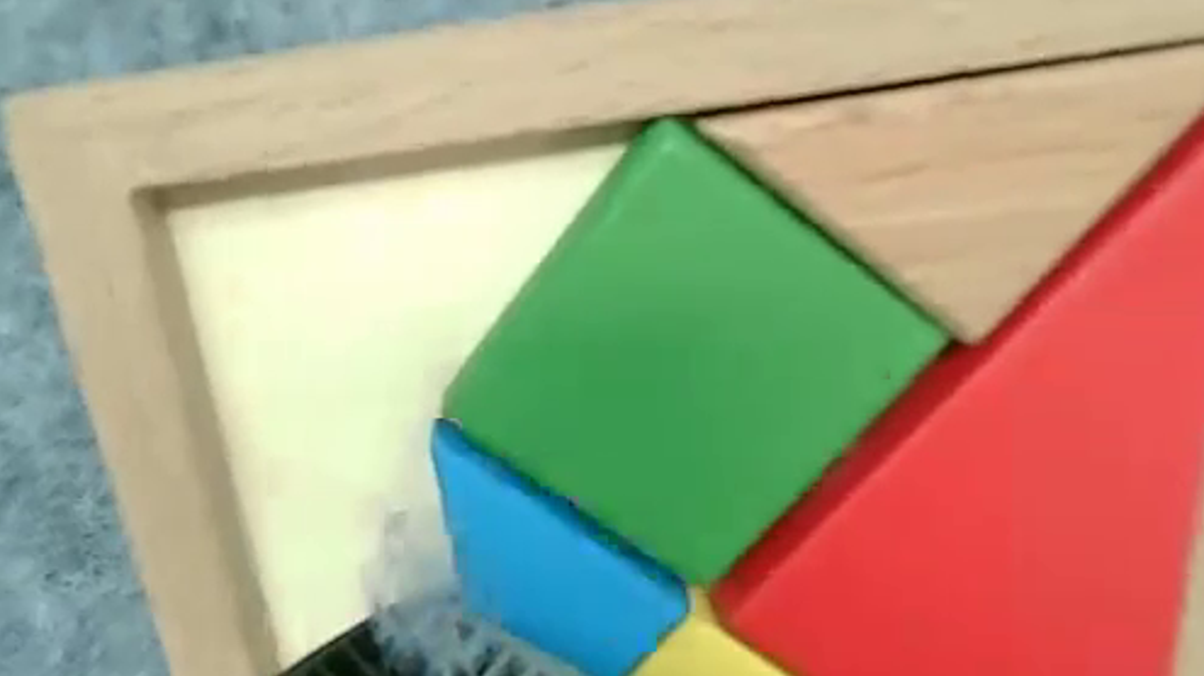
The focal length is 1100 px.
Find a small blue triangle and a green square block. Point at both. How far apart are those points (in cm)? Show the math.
Small blue triangle: pixel (541, 565), depth ~ 11.3 cm
Green square block: pixel (696, 348), depth ~ 10.4 cm
Offset in the image plane ~ 2.6 cm
Depth offset = 11.3 - 10.4 = 0.9 cm
Straight-line distance = sqrt(offset in the image plane**2 + depth offset**2) = sqrt(2.6**2 + 0.9**2) = 2.8 cm
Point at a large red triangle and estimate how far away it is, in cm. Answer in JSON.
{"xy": [1013, 533], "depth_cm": 11.2}
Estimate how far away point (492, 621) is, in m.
0.12
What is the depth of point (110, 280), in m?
0.10
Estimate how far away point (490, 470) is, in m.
0.11
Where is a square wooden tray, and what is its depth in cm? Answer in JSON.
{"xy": [91, 310], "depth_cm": 10.6}
